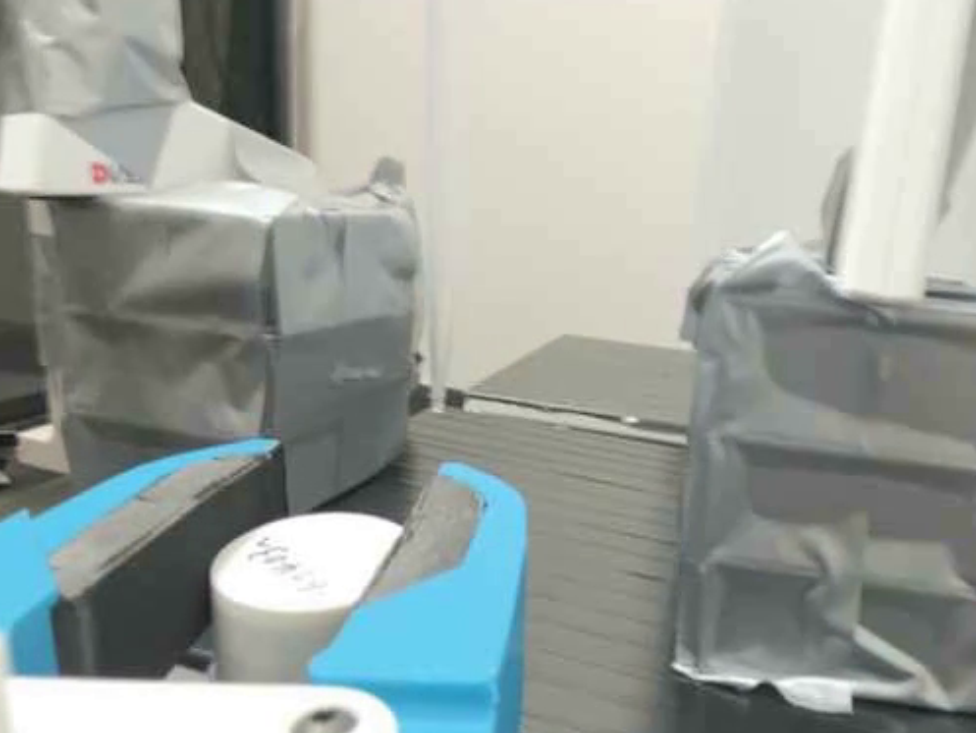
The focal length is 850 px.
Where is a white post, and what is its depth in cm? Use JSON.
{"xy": [902, 152], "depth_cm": 20.7}
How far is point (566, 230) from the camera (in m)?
1.20
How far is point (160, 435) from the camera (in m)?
0.30
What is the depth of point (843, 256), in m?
0.21
